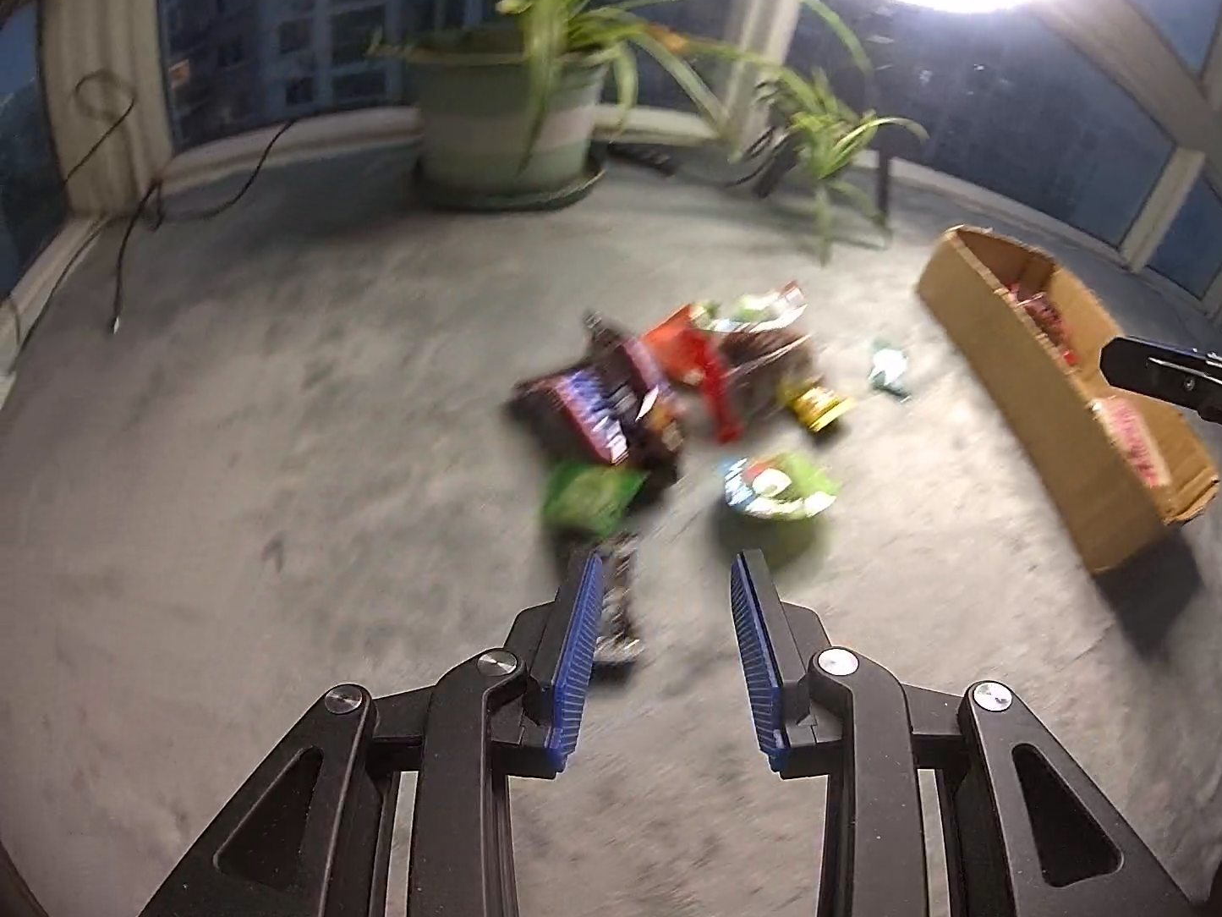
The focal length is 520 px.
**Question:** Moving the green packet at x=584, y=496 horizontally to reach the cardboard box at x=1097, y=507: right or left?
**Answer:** right

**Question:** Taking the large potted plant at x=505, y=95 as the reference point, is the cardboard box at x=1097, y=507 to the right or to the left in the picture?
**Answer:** right

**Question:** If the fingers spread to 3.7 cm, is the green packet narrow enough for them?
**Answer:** yes

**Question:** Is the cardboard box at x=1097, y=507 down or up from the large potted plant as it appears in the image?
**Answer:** down

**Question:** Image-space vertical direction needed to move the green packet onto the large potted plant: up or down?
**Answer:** up

